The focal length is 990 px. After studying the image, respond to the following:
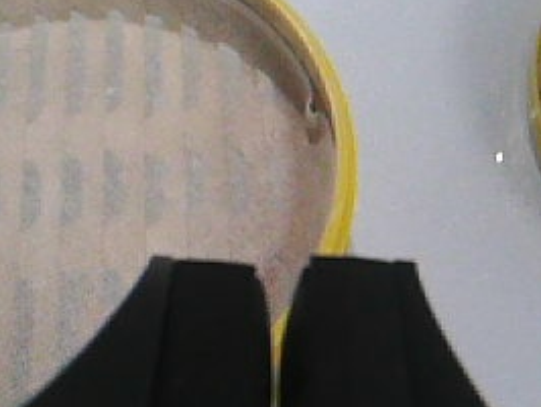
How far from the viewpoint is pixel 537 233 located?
0.41 metres

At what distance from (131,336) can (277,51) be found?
1.039 feet

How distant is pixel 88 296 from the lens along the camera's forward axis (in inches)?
15.00

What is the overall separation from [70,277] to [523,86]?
0.696 feet

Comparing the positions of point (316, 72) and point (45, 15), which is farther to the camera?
point (45, 15)

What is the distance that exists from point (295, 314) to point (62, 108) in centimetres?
32.7

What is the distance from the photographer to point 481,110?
435mm

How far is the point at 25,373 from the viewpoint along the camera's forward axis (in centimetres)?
36.4

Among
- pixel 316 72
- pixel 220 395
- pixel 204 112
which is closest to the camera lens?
pixel 220 395

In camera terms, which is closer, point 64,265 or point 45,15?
point 64,265

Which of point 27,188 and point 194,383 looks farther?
point 27,188

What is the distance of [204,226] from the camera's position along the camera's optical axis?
393 mm

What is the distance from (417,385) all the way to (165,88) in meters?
0.34

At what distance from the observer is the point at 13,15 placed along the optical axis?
0.43 metres

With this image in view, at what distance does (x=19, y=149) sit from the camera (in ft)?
1.34

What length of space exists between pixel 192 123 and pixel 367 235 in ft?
0.28

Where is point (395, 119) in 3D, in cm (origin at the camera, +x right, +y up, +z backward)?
(5.5, 3.7, -43.7)

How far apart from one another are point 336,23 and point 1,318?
0.20 m

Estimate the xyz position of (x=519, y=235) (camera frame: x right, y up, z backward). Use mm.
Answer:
(101, -13, -409)

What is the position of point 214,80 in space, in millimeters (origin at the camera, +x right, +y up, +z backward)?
(-24, 52, -417)

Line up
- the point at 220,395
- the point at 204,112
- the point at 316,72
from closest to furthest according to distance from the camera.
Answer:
1. the point at 220,395
2. the point at 316,72
3. the point at 204,112

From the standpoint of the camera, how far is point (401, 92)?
0.44 meters

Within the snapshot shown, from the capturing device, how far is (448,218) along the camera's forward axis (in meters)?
0.41
